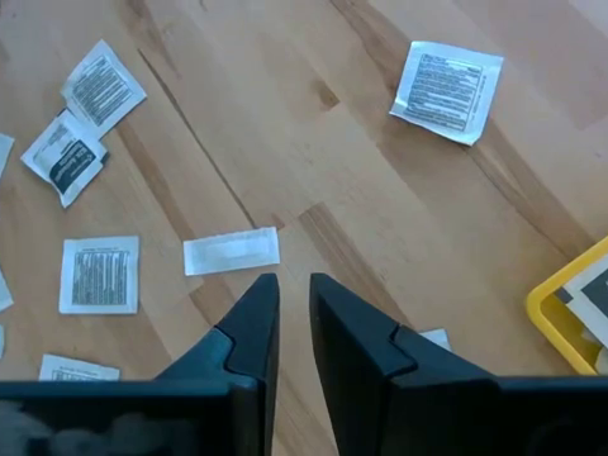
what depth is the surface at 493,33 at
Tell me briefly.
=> The camera is 0.247 meters from the surface at 493,33.
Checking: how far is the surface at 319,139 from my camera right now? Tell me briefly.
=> I'd estimate 0.253 meters.
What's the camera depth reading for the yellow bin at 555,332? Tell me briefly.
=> 0.169 meters from the camera.
